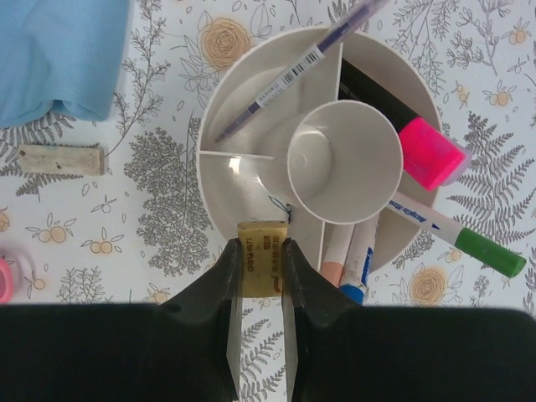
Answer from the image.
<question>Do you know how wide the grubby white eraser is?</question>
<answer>1.9 cm</answer>
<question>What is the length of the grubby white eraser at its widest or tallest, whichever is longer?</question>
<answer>5.6 cm</answer>
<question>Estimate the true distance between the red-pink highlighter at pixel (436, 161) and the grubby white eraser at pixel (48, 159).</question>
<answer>25.5 cm</answer>
